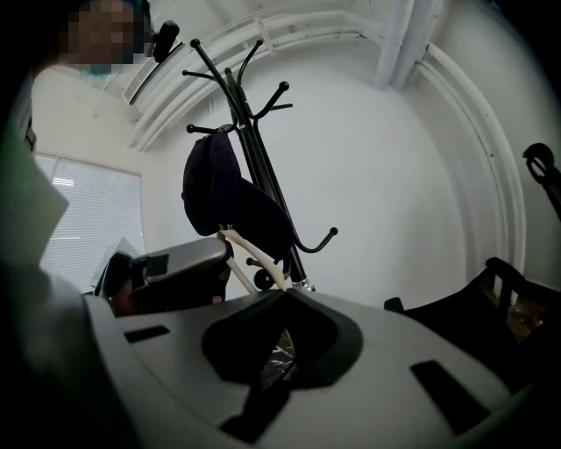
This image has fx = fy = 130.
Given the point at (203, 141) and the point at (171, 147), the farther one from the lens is the point at (171, 147).
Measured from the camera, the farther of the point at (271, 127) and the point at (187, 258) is the point at (271, 127).
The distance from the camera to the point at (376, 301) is 71.2 centimetres.
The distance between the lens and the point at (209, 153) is 19.3 centimetres.
